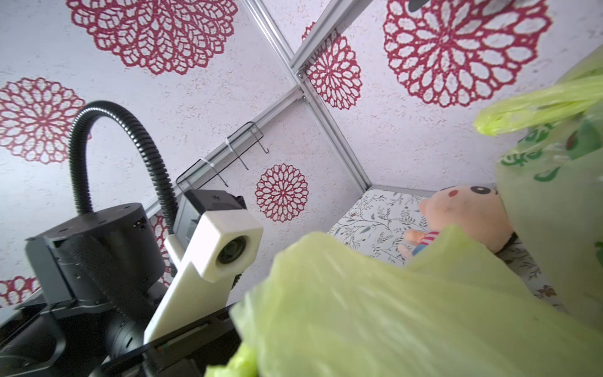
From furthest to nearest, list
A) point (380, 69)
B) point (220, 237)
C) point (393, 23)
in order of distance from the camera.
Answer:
point (380, 69)
point (393, 23)
point (220, 237)

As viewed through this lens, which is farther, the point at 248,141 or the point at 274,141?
the point at 274,141

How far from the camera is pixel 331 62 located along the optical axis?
20.33 inches

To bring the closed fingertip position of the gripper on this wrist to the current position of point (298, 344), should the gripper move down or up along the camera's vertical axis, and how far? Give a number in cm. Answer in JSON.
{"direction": "down", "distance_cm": 3.0}

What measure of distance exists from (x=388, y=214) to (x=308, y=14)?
1.562 ft

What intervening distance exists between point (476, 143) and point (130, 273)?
0.50 metres

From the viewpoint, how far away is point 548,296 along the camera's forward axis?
0.24m

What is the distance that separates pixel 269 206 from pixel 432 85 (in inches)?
19.05

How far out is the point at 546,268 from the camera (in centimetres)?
15.1

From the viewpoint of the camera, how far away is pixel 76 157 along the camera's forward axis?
137 mm

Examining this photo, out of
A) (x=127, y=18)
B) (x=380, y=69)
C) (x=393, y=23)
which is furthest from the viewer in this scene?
(x=127, y=18)

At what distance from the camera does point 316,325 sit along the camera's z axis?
72mm

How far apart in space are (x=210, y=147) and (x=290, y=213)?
0.30m

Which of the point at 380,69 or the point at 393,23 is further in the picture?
the point at 380,69

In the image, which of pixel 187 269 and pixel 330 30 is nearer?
pixel 187 269

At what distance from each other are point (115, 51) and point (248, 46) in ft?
1.03

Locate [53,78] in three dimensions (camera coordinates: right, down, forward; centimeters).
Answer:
(-53.7, -21.5, 45.9)

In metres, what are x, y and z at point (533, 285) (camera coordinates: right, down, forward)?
(0.291, 0.117, 0.261)

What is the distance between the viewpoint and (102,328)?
153mm

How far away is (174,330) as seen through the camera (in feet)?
0.37

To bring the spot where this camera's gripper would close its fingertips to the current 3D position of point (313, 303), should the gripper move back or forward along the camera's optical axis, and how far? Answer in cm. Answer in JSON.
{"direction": "forward", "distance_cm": 6.1}

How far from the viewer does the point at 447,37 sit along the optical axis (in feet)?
1.01

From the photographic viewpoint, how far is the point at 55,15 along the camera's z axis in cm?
45.3

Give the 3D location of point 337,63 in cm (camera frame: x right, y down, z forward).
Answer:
(9.2, -26.7, 50.1)

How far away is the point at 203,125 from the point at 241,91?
0.14 m

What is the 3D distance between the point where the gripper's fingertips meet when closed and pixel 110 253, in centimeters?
12.7

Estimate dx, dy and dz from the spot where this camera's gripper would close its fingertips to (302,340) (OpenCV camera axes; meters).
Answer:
(0.002, 0.031, 0.024)
